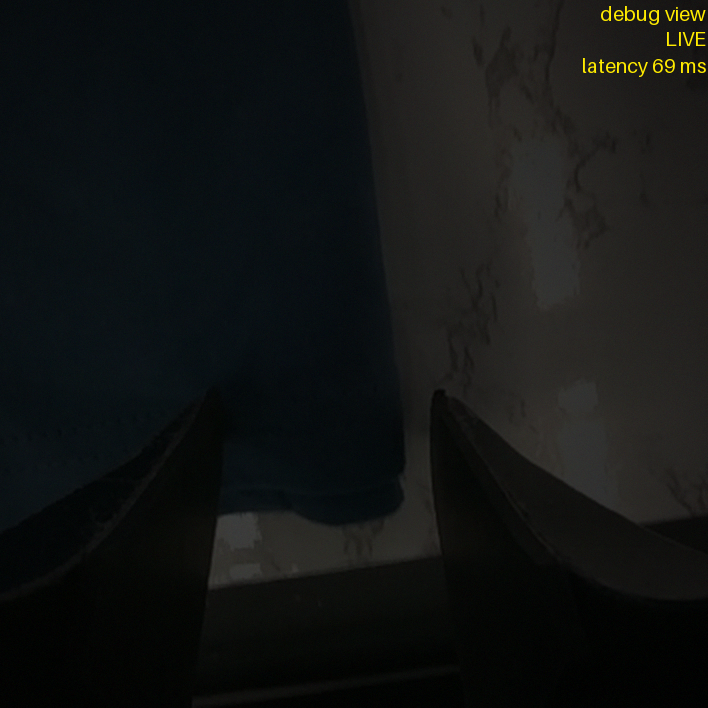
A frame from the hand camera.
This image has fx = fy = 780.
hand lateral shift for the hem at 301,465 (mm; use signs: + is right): -5
